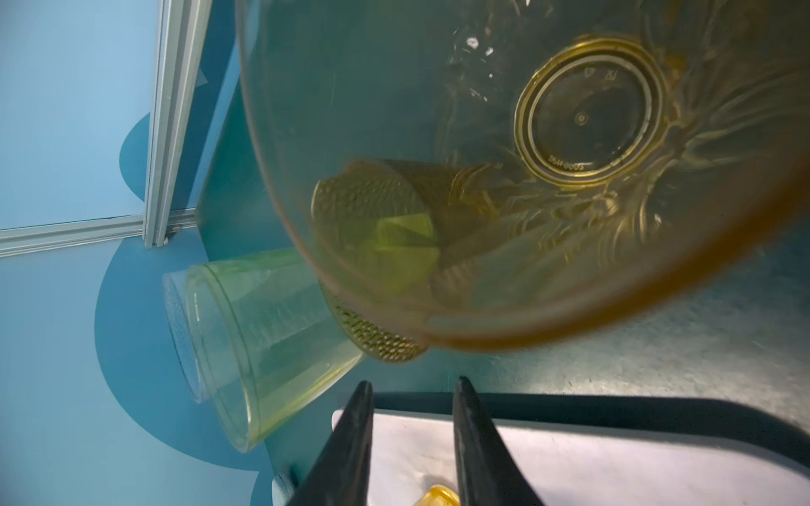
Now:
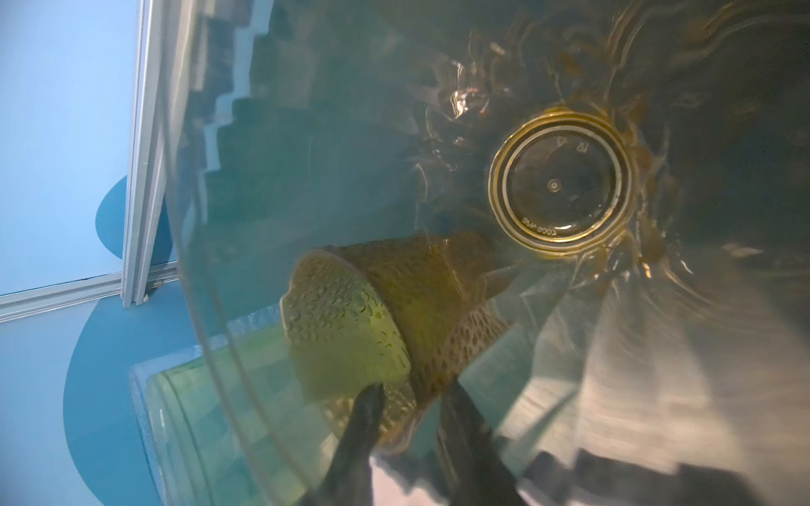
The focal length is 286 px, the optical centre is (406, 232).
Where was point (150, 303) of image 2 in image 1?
[170, 246]
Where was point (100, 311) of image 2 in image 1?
[124, 249]
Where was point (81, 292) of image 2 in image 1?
[106, 230]
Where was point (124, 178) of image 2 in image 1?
[147, 116]
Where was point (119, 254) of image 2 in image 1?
[141, 195]
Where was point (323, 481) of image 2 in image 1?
moved
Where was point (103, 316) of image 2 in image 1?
[127, 255]
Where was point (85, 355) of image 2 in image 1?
[112, 288]
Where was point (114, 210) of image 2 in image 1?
[136, 150]
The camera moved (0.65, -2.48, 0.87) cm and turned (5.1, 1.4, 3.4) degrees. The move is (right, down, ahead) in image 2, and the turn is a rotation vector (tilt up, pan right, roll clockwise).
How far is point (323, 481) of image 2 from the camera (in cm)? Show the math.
Same point in image 1: it moved, so can't triangulate
Depth ≈ 5.9 cm
